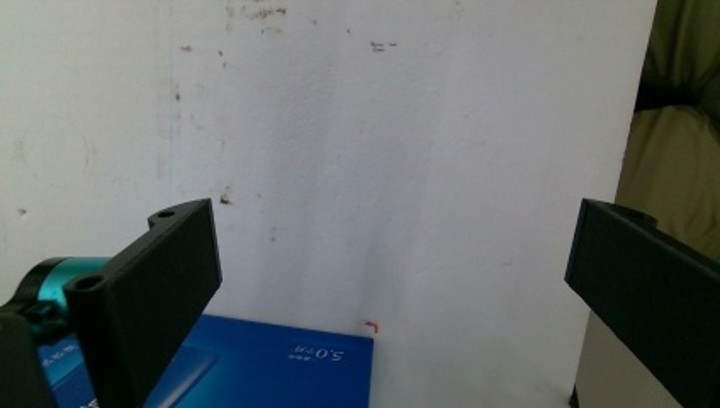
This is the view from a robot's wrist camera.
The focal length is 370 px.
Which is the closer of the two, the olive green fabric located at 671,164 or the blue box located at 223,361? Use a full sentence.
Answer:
Between the olive green fabric located at 671,164 and the blue box located at 223,361, the one that comes first in depth is the blue box.
